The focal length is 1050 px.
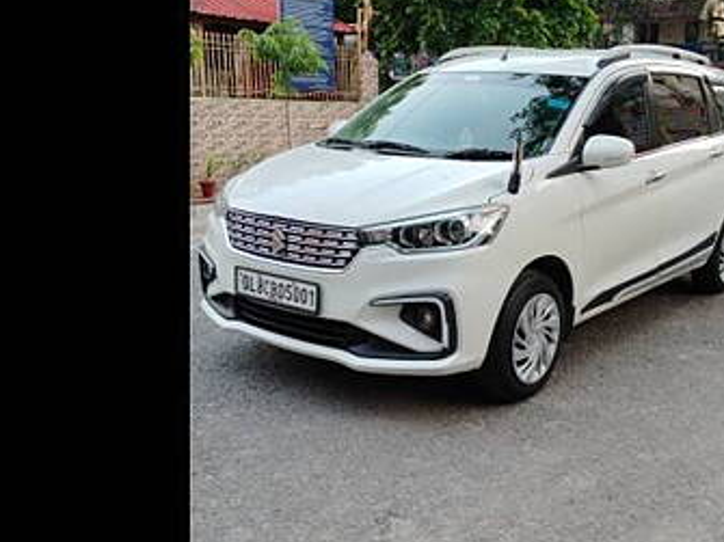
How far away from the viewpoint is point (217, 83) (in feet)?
45.3

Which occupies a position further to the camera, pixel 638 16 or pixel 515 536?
pixel 638 16

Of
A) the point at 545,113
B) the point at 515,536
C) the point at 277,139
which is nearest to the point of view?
the point at 515,536

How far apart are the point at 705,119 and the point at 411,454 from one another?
3.67m

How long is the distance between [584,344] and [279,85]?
9.37m

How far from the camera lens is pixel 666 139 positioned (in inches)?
239

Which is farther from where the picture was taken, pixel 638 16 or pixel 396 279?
pixel 638 16

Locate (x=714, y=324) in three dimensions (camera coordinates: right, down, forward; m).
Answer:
(2.23, 0.34, 6.47)

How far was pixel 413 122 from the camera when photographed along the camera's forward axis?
224 inches

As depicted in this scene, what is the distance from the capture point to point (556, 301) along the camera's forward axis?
5.02 metres

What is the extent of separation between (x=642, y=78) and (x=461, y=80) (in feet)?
3.46

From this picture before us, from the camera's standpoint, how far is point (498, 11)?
1875 cm

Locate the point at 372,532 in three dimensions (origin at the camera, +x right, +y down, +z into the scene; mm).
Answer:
(36, 890, 3568)

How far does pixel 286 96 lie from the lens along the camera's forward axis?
14682 mm

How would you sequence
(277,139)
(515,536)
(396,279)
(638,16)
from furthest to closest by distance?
(638,16), (277,139), (396,279), (515,536)

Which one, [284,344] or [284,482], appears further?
[284,344]

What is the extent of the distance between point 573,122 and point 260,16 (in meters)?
14.8

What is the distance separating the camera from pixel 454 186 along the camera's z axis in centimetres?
471

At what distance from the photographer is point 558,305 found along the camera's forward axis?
198 inches

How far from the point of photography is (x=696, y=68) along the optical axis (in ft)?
22.3

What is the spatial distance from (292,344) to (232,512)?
1214 millimetres

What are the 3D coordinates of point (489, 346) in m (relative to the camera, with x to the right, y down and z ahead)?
(0.57, 0.34, 4.69)

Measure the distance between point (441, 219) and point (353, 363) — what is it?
739 mm
